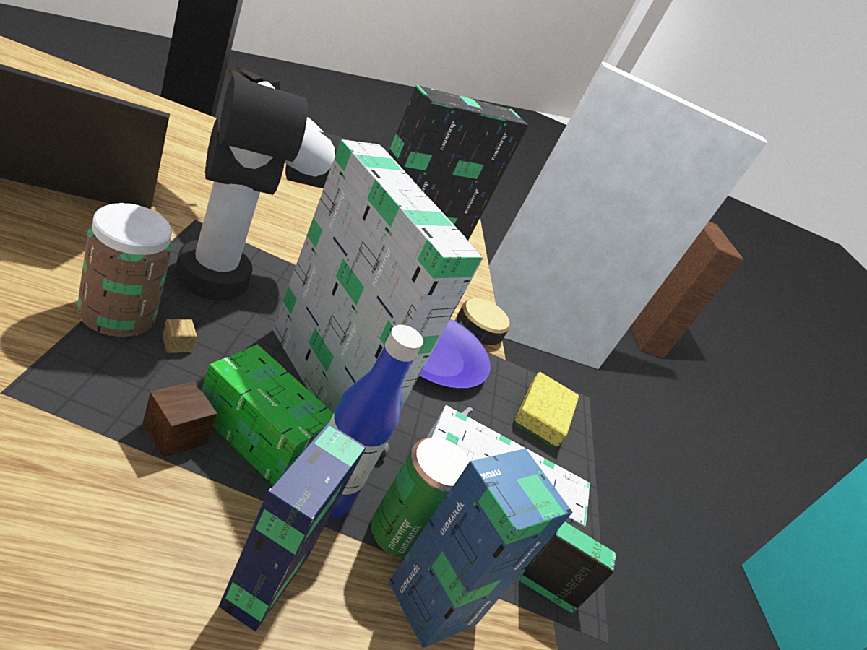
The box at (290, 524) vs the cube at (179, 336): is the first one nearer the camera? Answer: yep
The sponge at (546, 411) vs the bottle at (375, 407): is the first one nearer the camera? Answer: nope
The surface at (449, 180) vs the surface at (202, 275): is the first one nearer the camera? Answer: nope
